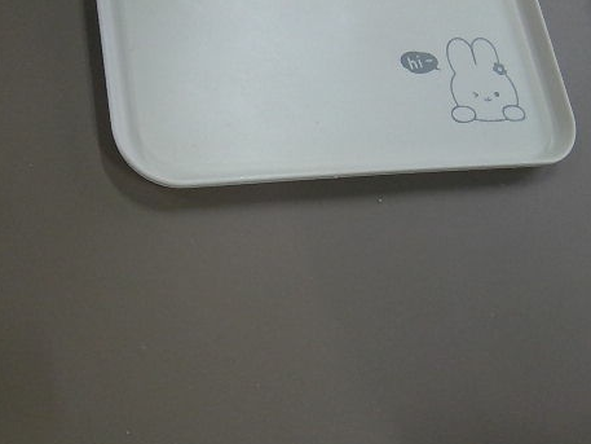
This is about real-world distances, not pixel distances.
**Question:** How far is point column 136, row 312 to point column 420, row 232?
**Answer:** 17.6 centimetres

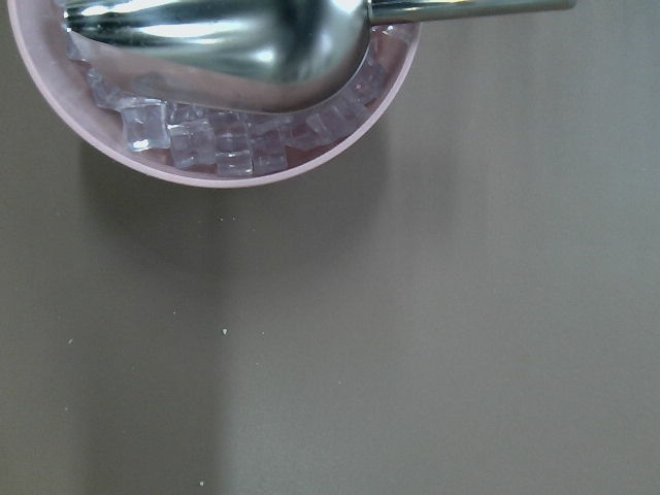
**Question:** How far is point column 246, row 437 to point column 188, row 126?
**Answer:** 20.1 centimetres

